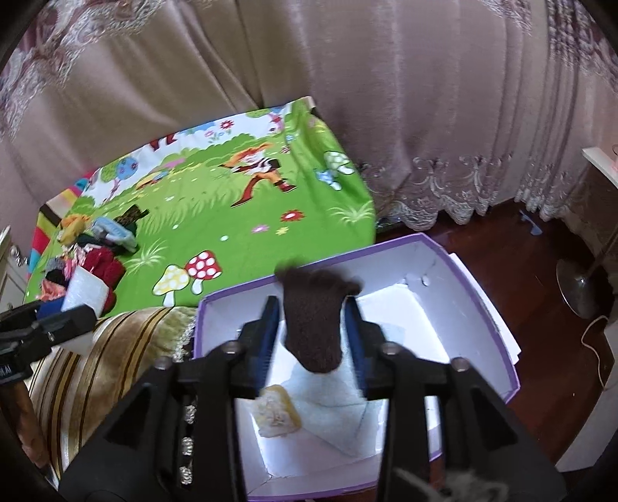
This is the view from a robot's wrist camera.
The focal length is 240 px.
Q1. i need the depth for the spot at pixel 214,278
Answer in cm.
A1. About 29.0 centimeters from the camera.

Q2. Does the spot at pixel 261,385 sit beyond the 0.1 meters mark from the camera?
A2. no

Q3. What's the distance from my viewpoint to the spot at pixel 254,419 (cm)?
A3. It's about 22.7 centimeters away.

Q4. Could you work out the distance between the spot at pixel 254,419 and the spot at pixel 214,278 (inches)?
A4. Looks like 7.5 inches.

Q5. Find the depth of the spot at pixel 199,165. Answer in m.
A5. Roughly 0.559 meters from the viewpoint.

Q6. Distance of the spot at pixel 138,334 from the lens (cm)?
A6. 18.4 centimeters or so.

